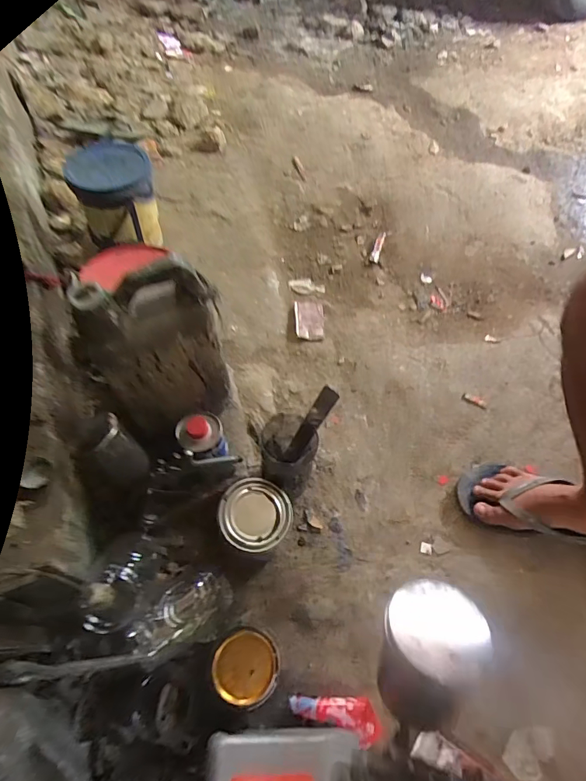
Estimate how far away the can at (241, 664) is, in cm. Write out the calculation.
Opposite edges: (245, 628), (245, 709)
Real size ≈ 11.8 cm
Apparent size = 709 - 628 = 81 px
Focal length ≈ 430 px
Distance = focal length · real size / apparent size = 430 · 11.8 / 81 = 62.6 cm
